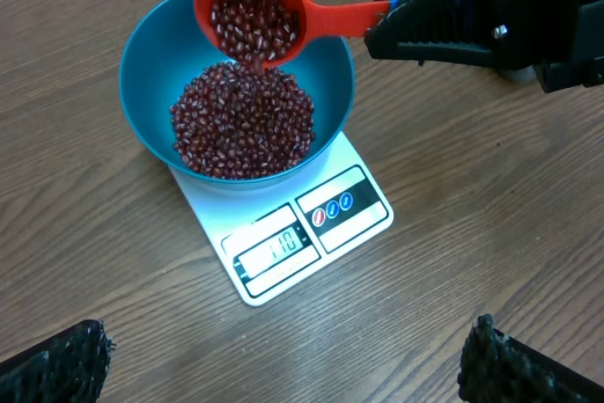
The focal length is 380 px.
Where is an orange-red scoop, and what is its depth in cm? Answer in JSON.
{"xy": [328, 21], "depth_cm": 19.6}
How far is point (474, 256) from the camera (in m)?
0.344
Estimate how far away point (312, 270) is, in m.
0.318
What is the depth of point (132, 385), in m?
0.297
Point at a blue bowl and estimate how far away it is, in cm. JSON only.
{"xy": [168, 52], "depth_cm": 30.4}
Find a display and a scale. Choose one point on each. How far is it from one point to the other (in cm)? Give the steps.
Display: pixel (265, 255), depth: about 31.6 cm
Scale: pixel (284, 227), depth: about 32.2 cm
Gap across the image: about 2.8 cm
Depth gap = 32.2 - 31.6 = 0.6 cm
Total distance = sqrt(gap across the image^2 + depth gap^2) = sqrt(2.8^2 + 0.6^2) = 2.9 cm
